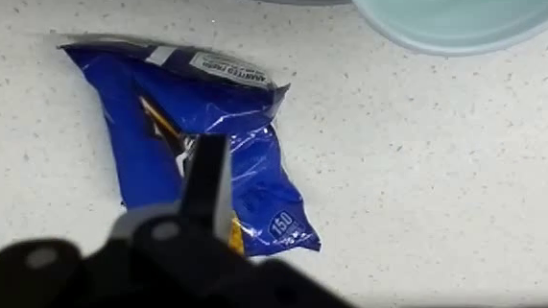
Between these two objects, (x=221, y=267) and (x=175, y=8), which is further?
(x=175, y=8)

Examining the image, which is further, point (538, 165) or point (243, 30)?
point (538, 165)

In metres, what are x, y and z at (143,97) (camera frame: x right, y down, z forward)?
(-0.064, -0.028, 0.347)

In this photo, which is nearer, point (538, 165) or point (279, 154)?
point (279, 154)

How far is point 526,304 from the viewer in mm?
547

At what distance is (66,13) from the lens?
0.358 meters

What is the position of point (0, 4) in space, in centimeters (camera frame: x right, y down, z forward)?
(-13.8, -7.6, 35.3)

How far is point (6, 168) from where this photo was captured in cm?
42.9

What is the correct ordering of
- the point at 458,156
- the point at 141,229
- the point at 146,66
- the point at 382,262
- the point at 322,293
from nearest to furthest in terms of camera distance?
1. the point at 322,293
2. the point at 141,229
3. the point at 146,66
4. the point at 458,156
5. the point at 382,262

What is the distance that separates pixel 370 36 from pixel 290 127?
7.6 cm

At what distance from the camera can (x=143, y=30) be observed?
36.8 centimetres

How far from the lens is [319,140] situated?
424 mm

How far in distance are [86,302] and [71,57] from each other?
0.827ft

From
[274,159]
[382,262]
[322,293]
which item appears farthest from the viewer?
[382,262]

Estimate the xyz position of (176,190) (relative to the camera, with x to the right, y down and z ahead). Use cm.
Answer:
(-5.2, 1.9, 38.0)

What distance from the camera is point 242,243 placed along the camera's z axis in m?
0.388

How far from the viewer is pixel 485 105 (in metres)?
0.411

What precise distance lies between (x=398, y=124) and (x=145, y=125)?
152 millimetres

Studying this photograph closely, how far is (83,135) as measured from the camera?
1.355ft

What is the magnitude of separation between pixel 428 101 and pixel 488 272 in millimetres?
171

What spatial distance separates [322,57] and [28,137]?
0.583 feet

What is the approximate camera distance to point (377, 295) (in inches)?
20.85

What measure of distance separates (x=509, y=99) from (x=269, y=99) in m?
0.144
